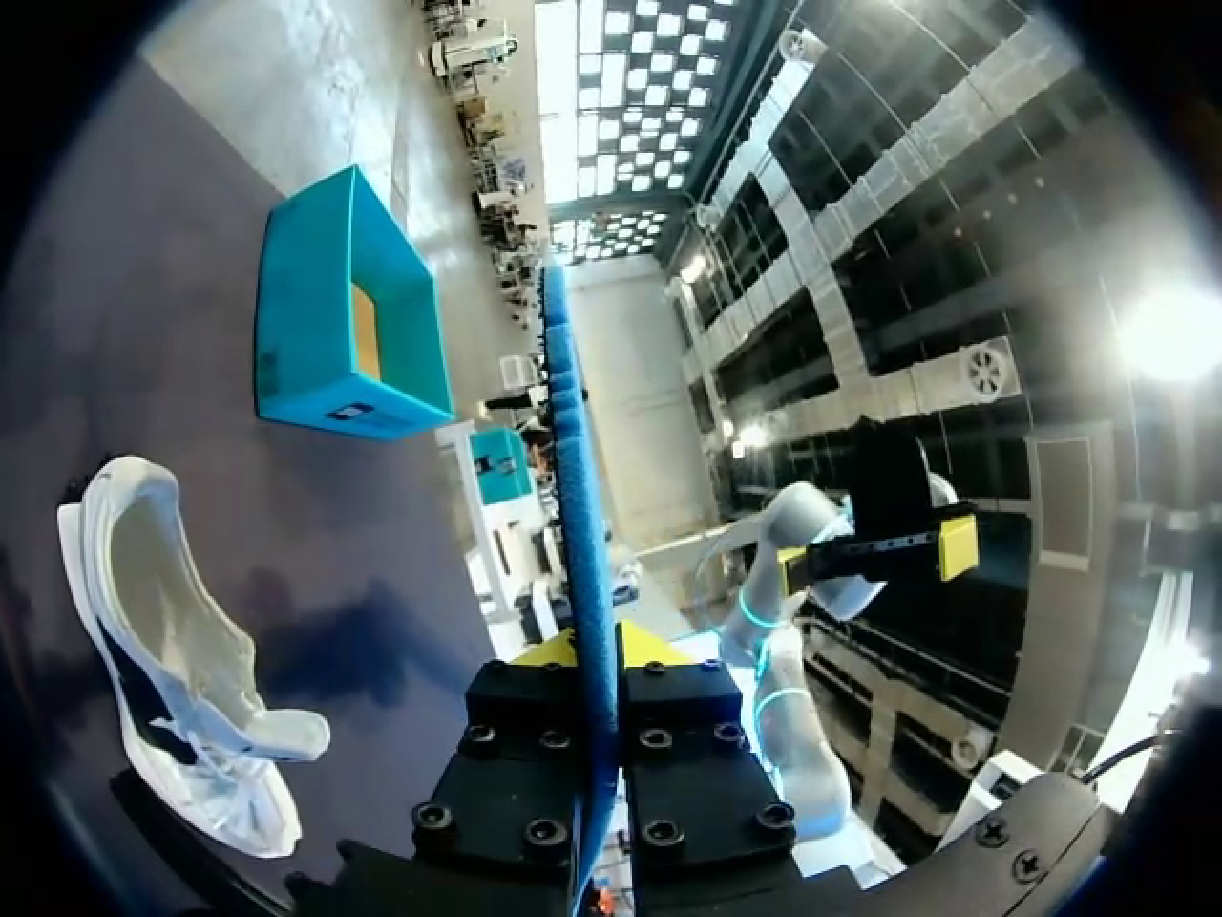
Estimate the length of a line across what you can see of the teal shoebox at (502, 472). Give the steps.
True size ≈ 27.5 cm
Edge pixels: (495, 430), (508, 500)
Size in pixels = √((508 - 495)² + (500 - 430)²) = 71 px
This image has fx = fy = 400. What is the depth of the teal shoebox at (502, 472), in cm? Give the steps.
Depth = focal length · true size / size in pixels = 400 · 27.5 / 71 = 154.9 cm
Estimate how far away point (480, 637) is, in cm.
91.4
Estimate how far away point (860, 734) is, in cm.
550.0
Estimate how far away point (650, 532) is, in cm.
892.2
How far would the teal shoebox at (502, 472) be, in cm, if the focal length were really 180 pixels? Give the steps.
Depth = focal length · true size / size in pixels = 180 · 27.5 / 71 = 69.7 cm
